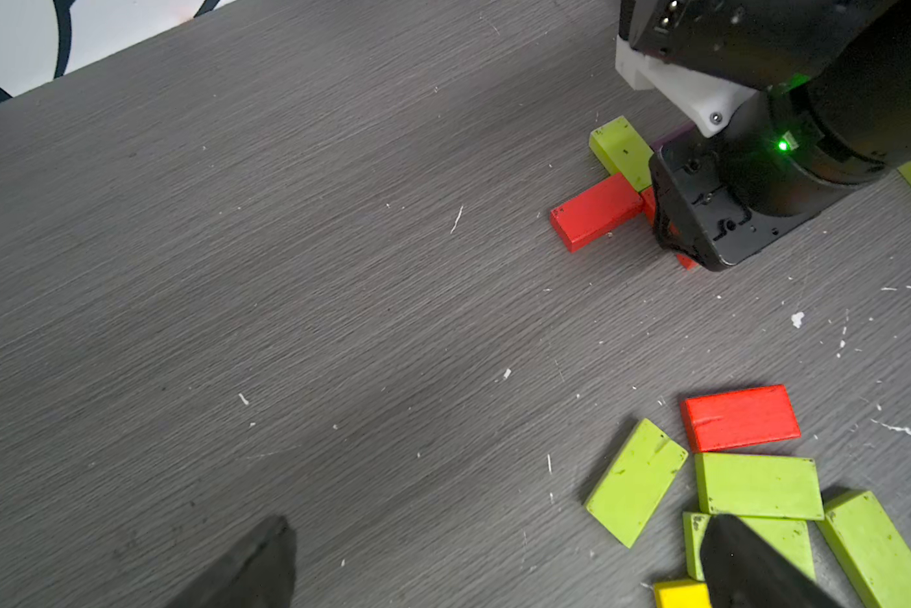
Q: how should the end effector move to reach the lime green block at (905, 605), relative to itself
(A) 20.4 cm left, then 13.7 cm down, then 6.4 cm forward
(B) 20.4 cm right, then 13.7 cm down, then 6.4 cm forward
(C) 20.4 cm left, then 13.7 cm up, then 6.4 cm forward
(D) 20.4 cm right, then 13.7 cm up, then 6.4 cm forward
A: B
Q: How far does the hand have to reach forward to get level with the red block at (741, 418)?
(A) 19.3 cm
(B) 13.2 cm
A: B
Q: Where is the red block at (741, 418) left-right relative to the gripper fingers, and how far?
(A) 14.4 cm left
(B) 14.4 cm right
A: B
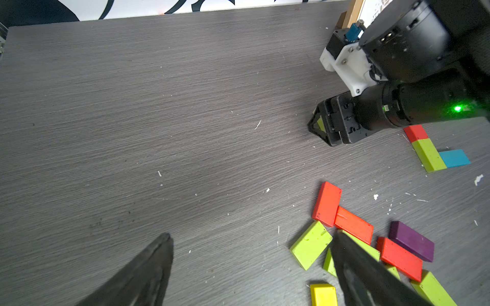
Q: how should the end effector move to reach the red block at (395, 255), relative to itself
(A) 21.4 cm right, then 15.9 cm up, then 9.3 cm forward
(B) 21.4 cm left, then 15.9 cm down, then 9.3 cm forward
(C) 21.4 cm right, then 15.9 cm down, then 9.3 cm forward
(D) 21.4 cm left, then 15.9 cm up, then 9.3 cm forward
A: C
Q: How far does the hand have to reach forward to get level with the lime green block at (308, 246)?
(A) 9.4 cm
(B) 5.2 cm
A: A
Q: Where is the lime green block at (308, 246) left-right relative to the gripper fingers, and how far?
(A) 8.4 cm left
(B) 8.4 cm right
A: B
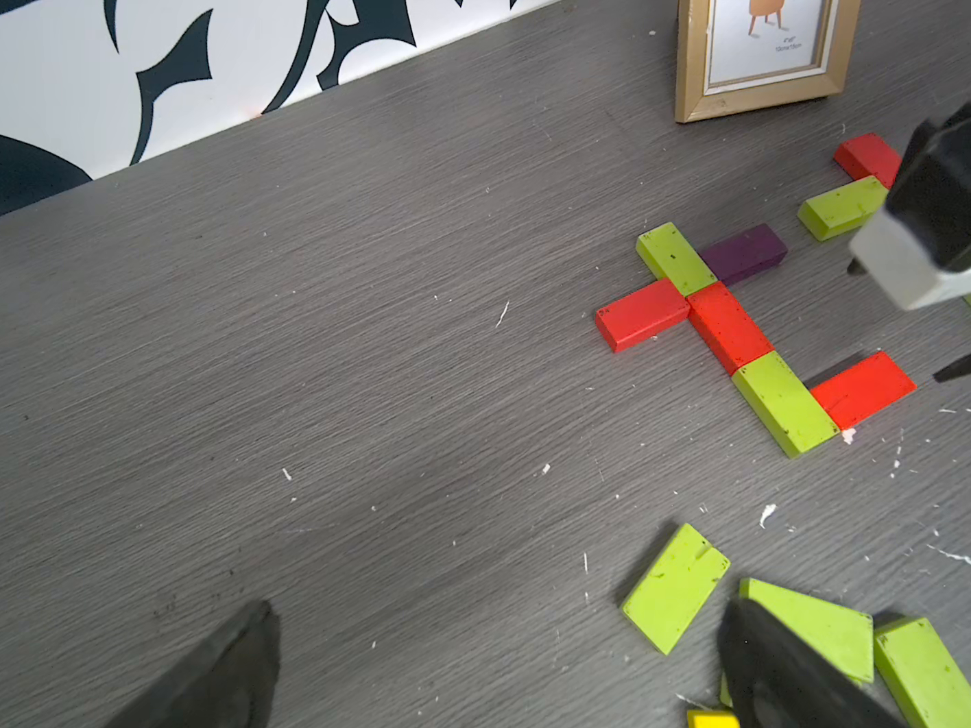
Q: how should the end effector move to reach the purple block at (747, 252), relative to itself
(A) 18.7 cm left, then 0.7 cm up, then 27.5 cm forward
(B) 18.7 cm right, then 0.7 cm up, then 27.5 cm forward
A: B
Q: How far does the hand have to reach forward to get level with the lime green block at (678, 583)?
(A) 11.2 cm
(B) 28.1 cm
(C) 7.1 cm
(D) 17.8 cm
A: A
Q: Where is the lime green block at (678, 583) left-right relative to the gripper fingers, and how far?
(A) 10.2 cm right
(B) 10.2 cm left
A: A
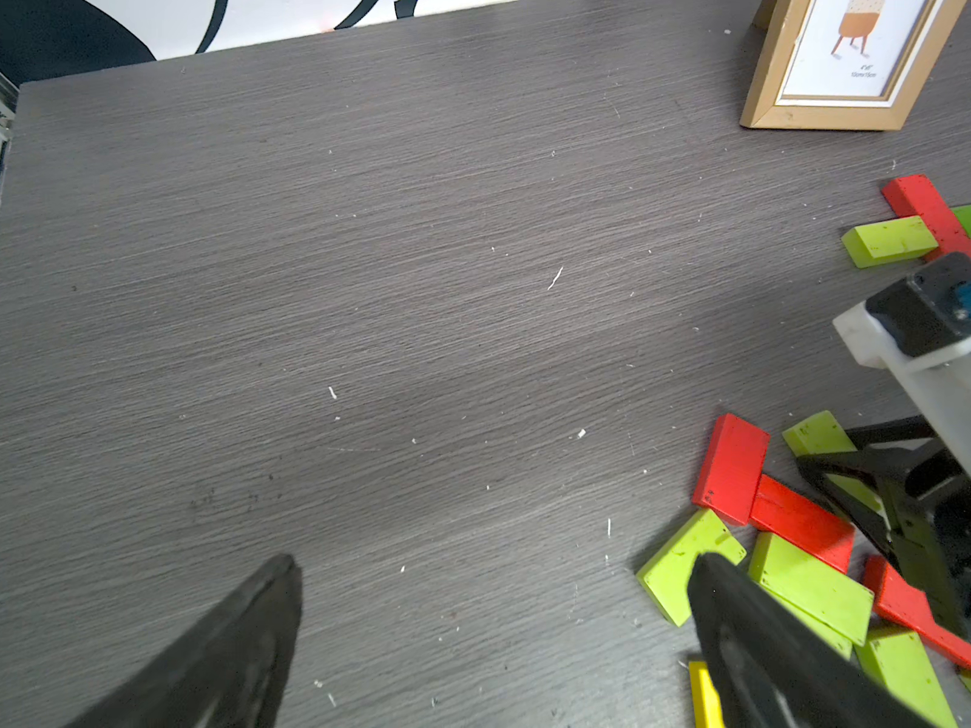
Q: How far does the hand have to reach forward to get level with the lime green block at (703, 534)?
(A) 10.8 cm
(B) 6.4 cm
A: A
Q: Where is the red block at (788, 514) left-right relative to the gripper fingers, and how far?
(A) 18.3 cm left
(B) 18.3 cm right
A: B
